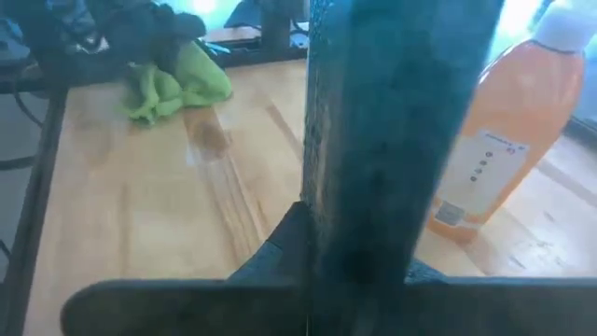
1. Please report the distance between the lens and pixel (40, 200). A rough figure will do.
32cm.
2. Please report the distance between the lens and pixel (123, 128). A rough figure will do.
41cm.
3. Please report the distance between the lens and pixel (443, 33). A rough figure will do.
4cm.
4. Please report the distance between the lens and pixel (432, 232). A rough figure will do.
33cm.
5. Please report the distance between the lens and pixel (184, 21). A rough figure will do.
40cm.
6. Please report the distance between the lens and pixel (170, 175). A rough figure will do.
36cm.
